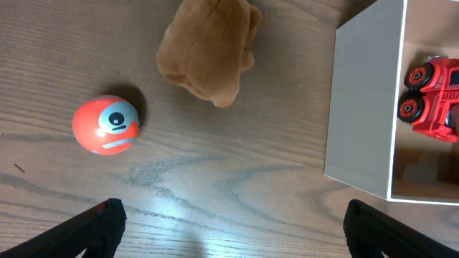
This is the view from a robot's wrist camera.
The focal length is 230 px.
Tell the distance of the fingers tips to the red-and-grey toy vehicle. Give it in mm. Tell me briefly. 295 millimetres from the fingertips.
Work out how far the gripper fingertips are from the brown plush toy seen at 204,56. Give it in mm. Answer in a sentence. I'd put it at 145 millimetres.
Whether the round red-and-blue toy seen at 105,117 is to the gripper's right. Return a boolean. False
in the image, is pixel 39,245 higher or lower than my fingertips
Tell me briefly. Pixel 39,245 is lower in the image.
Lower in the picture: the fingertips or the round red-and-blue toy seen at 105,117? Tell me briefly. In the picture, the fingertips appear lower than the round red-and-blue toy seen at 105,117.
